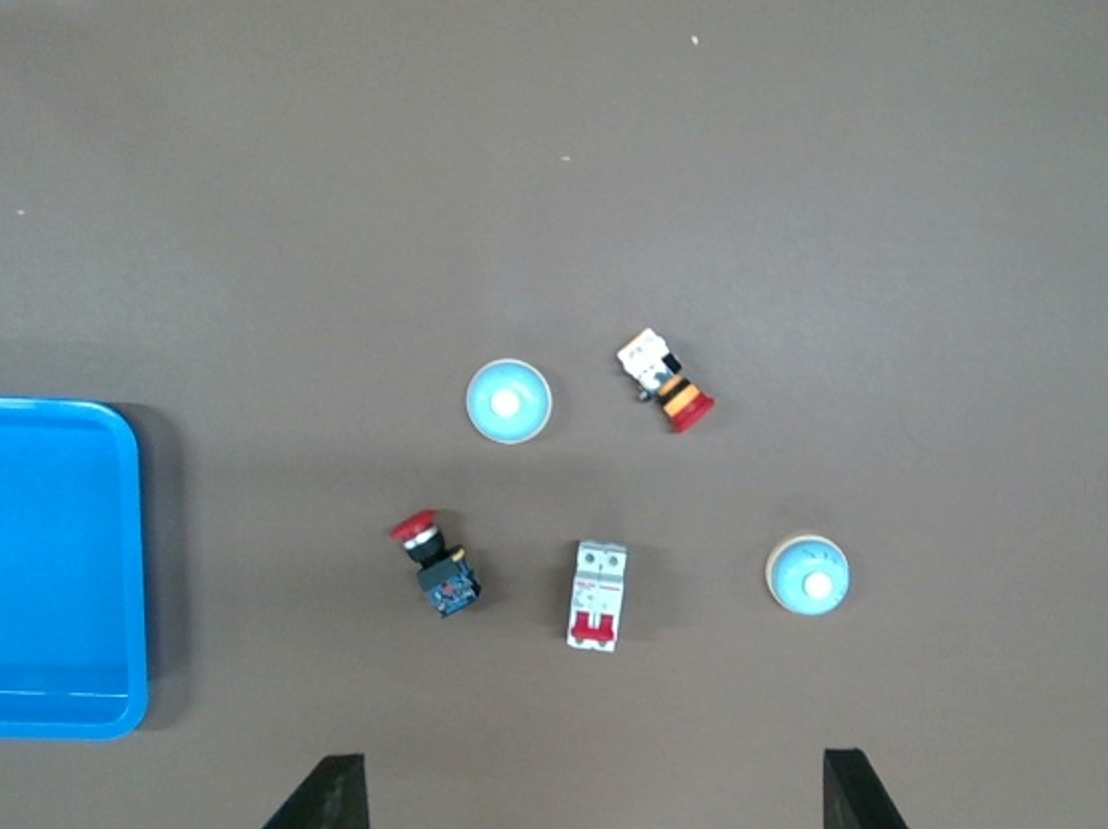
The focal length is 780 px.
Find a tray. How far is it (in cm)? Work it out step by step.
Pixel: (73, 569)
Endpoints: (76, 401), (76, 739)
Apparent span = 739 - 401 = 338 px
Actual span ≈ 26.3 cm
Depth = focal length × actual span / apparent span = 780 × 26.3 / 338 = 60.7 cm
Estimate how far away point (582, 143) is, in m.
0.575
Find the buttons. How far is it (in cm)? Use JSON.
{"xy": [437, 561], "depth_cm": 59.2}
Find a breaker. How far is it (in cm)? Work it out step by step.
Pixel: (598, 595)
Endpoints: (590, 649), (603, 543)
Apparent span = √((603 - 590)² + (649 - 543)²) = 107 px
Actual span ≈ 7.7 cm
Depth = focal length × actual span / apparent span = 780 × 7.7 / 107 = 56.1 cm
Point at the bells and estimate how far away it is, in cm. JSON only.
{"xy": [507, 403], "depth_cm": 55.9}
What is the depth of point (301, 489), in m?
0.604
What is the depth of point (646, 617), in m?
0.627
